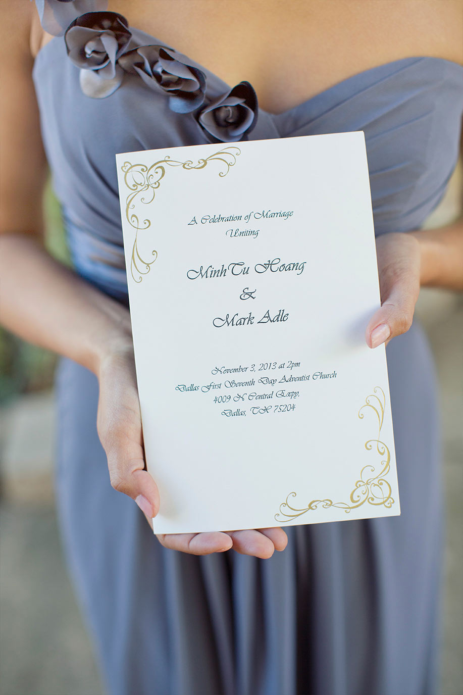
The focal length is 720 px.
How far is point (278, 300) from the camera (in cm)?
42.5
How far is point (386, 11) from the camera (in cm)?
46.3
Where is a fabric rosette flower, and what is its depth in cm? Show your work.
Pixel: (98, 51)
Edges: (98, 12), (98, 98)
Size in pixels = 98 - 12 = 86 px
Real size: about 5.1 cm
Distance from the camera = focal length * real size / size in pixels = 720 * 5.1 / 86 = 42.7 cm
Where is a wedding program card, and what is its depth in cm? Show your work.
Pixel: (258, 332)
Edges: (236, 143), (283, 527)
Size in pixels = sqrt((283 - 236)^2 + (527 - 143)^2) = 387 px
Real size: about 22.8 cm
Distance from the camera = focal length * real size / size in pixels = 720 * 22.8 / 387 = 42.4 cm
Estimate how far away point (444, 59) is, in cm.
46.7
